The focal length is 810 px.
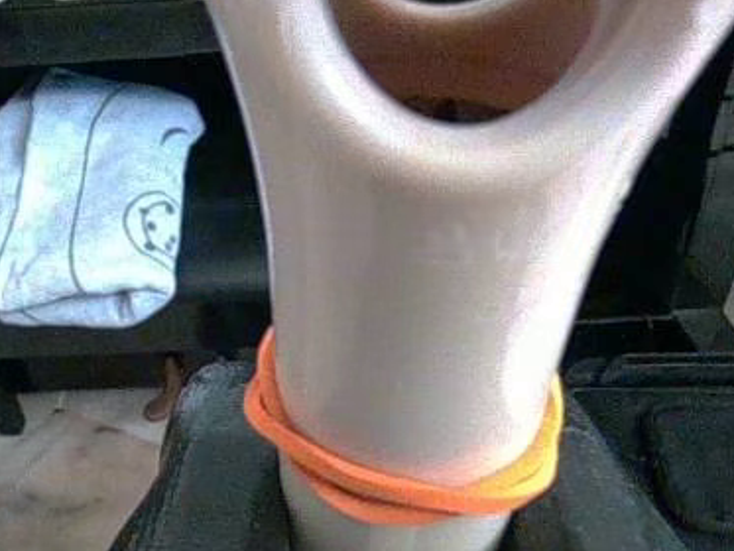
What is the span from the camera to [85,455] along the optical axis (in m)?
1.099

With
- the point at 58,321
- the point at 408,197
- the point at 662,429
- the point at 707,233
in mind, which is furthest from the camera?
the point at 707,233

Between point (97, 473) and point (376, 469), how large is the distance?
110.6cm

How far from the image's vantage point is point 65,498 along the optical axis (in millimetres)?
1029

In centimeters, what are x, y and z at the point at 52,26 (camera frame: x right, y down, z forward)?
(-22.8, -18.0, 58.5)

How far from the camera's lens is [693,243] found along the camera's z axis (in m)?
1.081

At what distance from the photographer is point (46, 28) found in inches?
23.06

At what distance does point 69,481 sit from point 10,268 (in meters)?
0.570

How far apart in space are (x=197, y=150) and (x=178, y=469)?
724mm

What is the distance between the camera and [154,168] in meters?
0.655

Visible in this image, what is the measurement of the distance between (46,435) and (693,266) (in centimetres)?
93.1

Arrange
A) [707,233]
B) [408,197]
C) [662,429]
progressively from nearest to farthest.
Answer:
[408,197]
[662,429]
[707,233]

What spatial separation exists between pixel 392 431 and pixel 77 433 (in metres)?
1.177

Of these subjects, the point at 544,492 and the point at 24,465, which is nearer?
the point at 544,492

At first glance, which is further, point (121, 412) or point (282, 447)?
point (121, 412)

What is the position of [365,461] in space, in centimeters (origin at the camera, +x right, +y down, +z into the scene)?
(0.0, 1.4, 6.1)

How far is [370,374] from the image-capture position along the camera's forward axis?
0.185ft

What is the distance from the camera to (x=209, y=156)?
0.764 m

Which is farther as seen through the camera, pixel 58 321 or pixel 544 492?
pixel 58 321

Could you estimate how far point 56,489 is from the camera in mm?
1042

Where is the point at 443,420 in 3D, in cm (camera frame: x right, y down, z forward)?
(0.5, 1.1, 5.8)

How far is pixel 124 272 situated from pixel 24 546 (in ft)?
1.866

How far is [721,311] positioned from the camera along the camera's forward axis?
1.116 m
